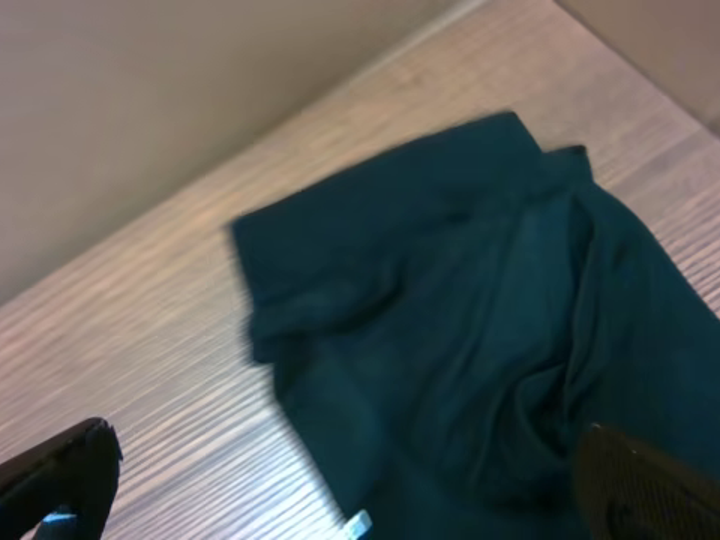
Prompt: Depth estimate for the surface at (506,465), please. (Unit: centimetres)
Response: 24.0

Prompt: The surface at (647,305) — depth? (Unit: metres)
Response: 0.257

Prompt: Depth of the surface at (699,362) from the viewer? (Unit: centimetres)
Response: 24.4

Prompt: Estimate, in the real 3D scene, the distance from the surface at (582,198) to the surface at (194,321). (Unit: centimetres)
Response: 24.2

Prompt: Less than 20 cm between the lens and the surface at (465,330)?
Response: nope

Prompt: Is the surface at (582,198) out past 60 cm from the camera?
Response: nope

